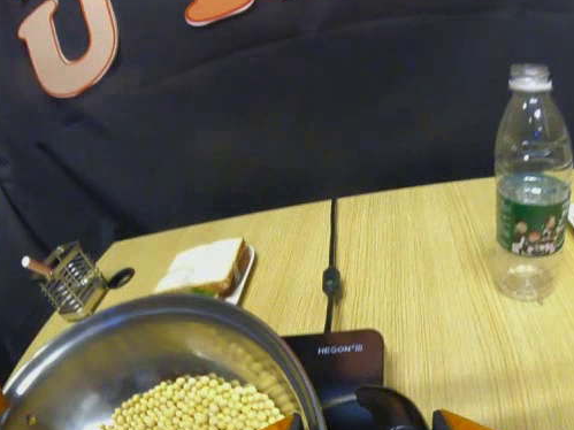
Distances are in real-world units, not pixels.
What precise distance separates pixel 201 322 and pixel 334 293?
6.54 inches

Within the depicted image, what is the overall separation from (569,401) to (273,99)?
0.554 m

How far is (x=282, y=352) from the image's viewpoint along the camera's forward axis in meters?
0.161

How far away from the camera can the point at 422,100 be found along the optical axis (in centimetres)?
49.9

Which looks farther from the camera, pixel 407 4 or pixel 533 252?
pixel 407 4

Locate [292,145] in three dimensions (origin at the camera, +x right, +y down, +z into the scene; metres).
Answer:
(0.006, -0.125, 0.574)

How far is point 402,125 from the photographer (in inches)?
20.73

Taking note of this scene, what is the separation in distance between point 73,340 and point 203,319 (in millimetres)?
121

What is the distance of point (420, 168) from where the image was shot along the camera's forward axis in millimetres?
555

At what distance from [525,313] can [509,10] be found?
0.486 metres

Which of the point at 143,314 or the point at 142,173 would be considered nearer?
the point at 143,314

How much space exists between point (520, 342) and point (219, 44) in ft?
1.899

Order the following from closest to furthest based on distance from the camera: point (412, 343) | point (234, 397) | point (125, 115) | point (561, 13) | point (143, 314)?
point (234, 397), point (143, 314), point (412, 343), point (561, 13), point (125, 115)

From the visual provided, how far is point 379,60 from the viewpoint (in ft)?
1.580

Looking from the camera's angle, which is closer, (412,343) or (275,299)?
(412,343)

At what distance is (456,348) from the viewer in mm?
250

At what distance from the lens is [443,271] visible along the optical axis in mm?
338

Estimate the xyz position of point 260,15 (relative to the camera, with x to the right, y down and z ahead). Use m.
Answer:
(-0.056, -0.338, 0.475)

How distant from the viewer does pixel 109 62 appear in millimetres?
551

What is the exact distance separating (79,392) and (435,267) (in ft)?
1.162

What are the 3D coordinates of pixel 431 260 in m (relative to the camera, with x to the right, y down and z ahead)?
(0.150, 0.052, 0.359)

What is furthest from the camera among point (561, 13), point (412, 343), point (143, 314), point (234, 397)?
point (561, 13)

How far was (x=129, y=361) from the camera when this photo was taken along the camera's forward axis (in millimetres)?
237
